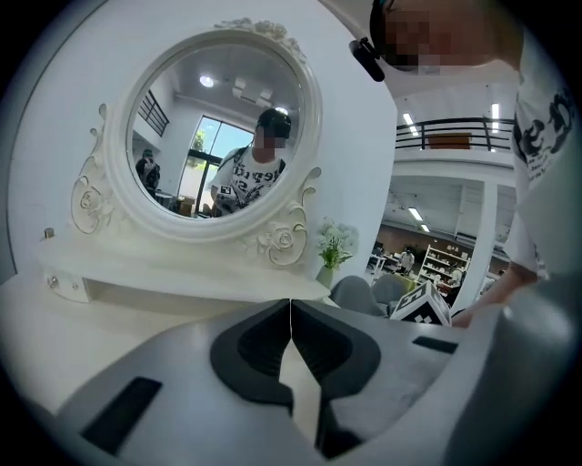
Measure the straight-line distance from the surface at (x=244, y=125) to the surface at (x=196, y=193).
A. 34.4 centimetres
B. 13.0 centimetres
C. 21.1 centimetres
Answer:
C
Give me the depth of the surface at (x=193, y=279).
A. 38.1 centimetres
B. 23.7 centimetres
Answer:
B
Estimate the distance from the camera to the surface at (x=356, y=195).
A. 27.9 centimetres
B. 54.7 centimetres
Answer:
B
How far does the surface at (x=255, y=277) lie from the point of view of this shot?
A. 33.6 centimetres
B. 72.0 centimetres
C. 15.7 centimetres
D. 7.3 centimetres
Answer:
A
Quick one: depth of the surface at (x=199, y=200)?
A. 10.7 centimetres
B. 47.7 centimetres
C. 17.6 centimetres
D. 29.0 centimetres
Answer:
D
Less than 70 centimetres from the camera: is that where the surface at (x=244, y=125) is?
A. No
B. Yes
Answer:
B
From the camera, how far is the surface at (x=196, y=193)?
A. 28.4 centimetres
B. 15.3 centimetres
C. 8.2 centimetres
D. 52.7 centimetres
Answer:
A
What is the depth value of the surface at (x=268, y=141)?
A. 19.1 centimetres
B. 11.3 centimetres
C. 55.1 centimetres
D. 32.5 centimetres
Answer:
D
